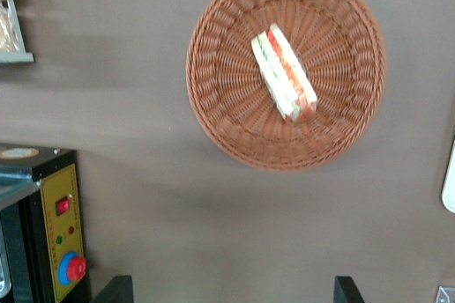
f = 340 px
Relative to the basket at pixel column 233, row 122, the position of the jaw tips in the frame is lower.
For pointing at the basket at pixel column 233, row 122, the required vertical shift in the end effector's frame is up.
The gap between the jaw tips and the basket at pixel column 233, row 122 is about 43.0 cm.
